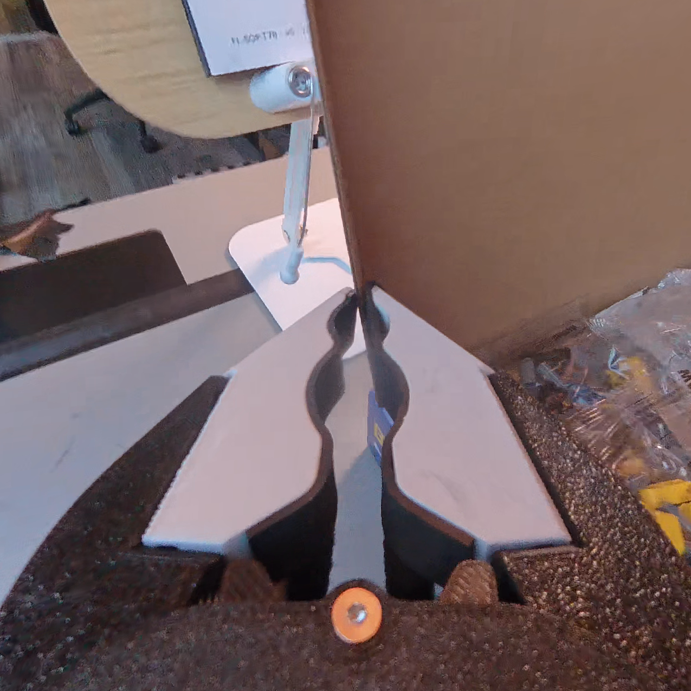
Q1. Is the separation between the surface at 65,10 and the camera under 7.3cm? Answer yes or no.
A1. no

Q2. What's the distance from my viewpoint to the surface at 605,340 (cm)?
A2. 23.2cm

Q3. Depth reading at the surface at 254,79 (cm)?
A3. 18.4cm

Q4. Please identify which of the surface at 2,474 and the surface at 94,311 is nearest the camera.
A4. the surface at 2,474

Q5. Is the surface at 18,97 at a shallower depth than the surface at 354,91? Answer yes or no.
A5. no

